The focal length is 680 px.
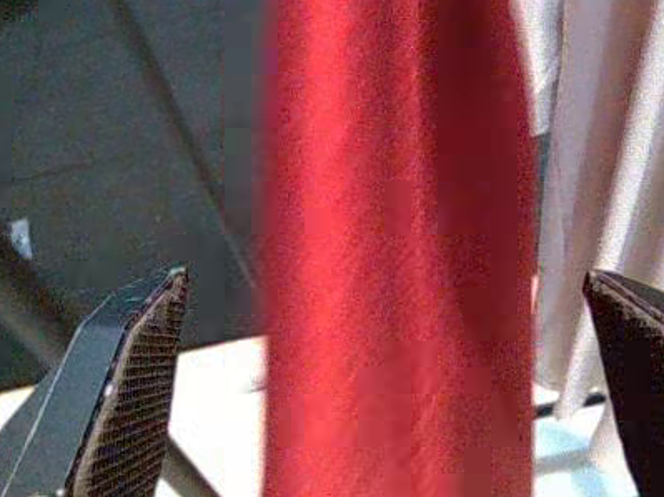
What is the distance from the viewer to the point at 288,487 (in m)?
0.085

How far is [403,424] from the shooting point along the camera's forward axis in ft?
0.298

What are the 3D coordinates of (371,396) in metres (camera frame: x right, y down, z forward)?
(0.005, 0.019, 0.091)

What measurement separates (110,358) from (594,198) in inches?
14.38

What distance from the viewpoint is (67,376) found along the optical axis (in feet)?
0.271

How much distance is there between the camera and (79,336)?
8.9 centimetres

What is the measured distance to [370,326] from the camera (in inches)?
3.72

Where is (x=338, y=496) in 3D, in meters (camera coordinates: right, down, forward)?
(0.001, 0.030, 0.085)

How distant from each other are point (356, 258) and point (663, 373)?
0.142ft

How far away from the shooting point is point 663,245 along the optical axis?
1.302 ft

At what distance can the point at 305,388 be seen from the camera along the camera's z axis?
3.63 inches

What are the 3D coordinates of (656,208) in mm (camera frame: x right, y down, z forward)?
(185, -23, 383)

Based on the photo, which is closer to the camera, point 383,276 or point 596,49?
point 383,276

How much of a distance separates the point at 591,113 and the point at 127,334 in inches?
13.00

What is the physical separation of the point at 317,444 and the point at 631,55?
30.0 cm

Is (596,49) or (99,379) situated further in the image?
(596,49)

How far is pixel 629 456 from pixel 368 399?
4.0 cm

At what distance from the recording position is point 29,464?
0.072 m

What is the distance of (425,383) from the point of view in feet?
0.305
